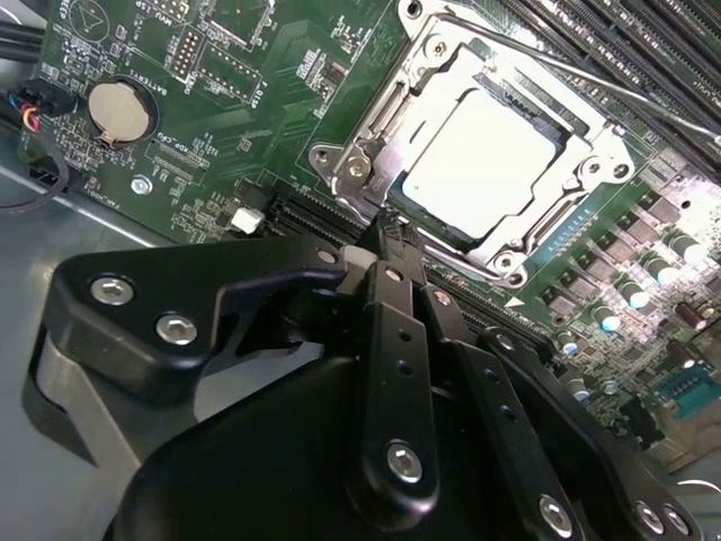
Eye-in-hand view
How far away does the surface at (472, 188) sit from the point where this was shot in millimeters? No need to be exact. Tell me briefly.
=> The surface at (472, 188) sits about 159 mm away.
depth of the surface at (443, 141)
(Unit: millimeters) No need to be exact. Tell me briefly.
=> Estimated at 150 mm.
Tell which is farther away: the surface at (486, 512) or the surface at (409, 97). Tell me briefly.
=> the surface at (409, 97)
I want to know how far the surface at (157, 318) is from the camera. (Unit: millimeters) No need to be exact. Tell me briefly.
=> It's about 70 mm away.
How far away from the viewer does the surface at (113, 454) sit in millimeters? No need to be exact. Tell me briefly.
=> It's about 64 mm away.
